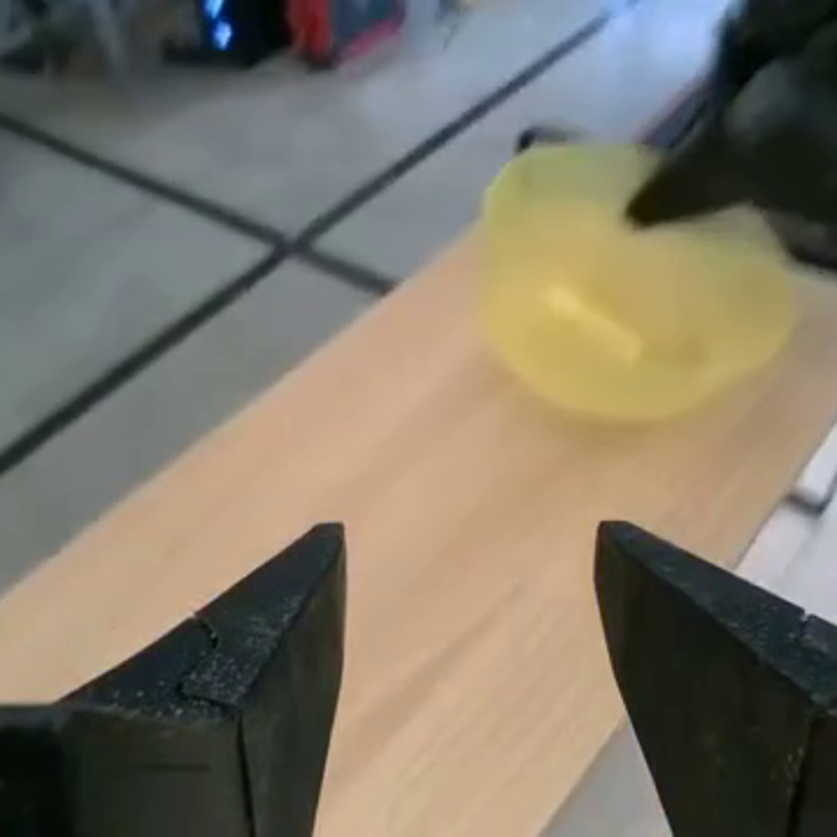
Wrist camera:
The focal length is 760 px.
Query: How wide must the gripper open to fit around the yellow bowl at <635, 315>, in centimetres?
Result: 12.5
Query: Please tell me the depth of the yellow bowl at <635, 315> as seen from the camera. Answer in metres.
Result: 0.307
